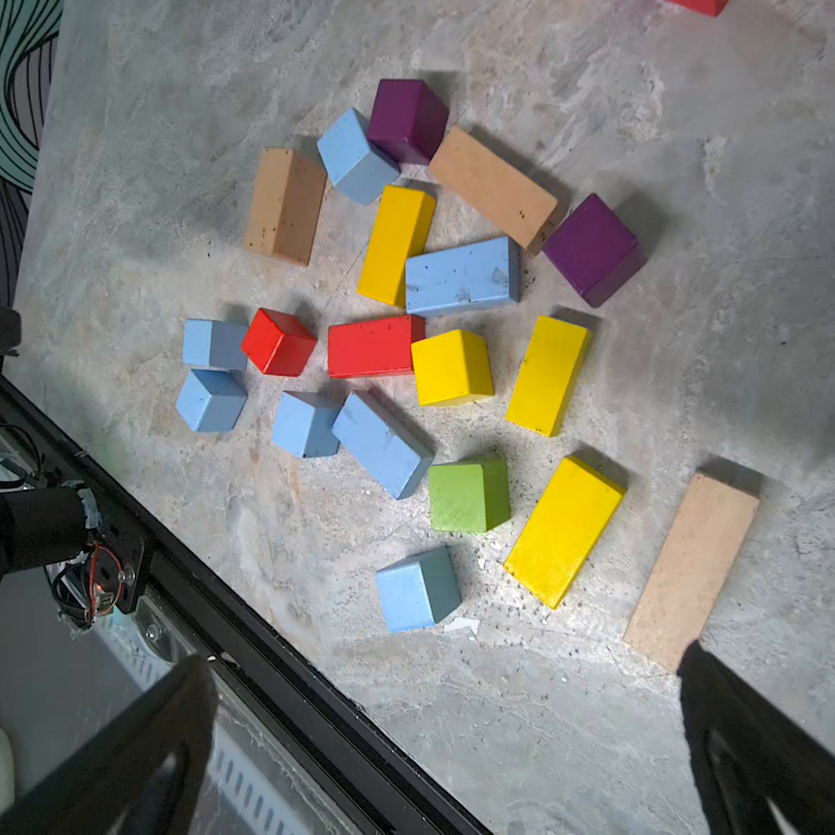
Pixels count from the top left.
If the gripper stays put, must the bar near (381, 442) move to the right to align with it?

Yes

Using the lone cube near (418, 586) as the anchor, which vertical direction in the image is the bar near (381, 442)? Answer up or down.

Up

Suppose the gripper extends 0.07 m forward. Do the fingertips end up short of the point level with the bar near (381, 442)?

Yes

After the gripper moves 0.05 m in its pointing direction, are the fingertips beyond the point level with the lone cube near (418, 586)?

No

